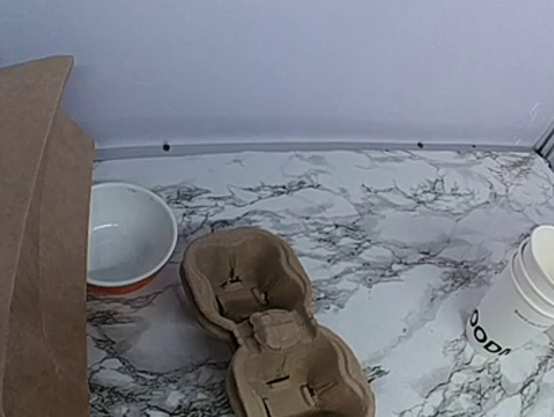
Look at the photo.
### Need depth of the spot at (500,302) from the camera. Give it in mm. Use a full sentence.
The distance between the lens and the spot at (500,302) is 403 mm.

### Find the distance between the spot at (80,214) and the camera. Give it in mm. Use a full sentence.
The z-distance from the camera to the spot at (80,214) is 363 mm.

### Depth to the spot at (500,340), please. Give it in mm. Use a full sentence.
From the lens, the spot at (500,340) is about 418 mm away.

### I want to know how far the spot at (35,149) is from the camera. Give it in mm. Use a full sentence.
The camera is separated from the spot at (35,149) by 268 mm.

### What's the camera's distance to the spot at (351,15) in mm? Use a full sentence.
The scene depth at the spot at (351,15) is 522 mm.

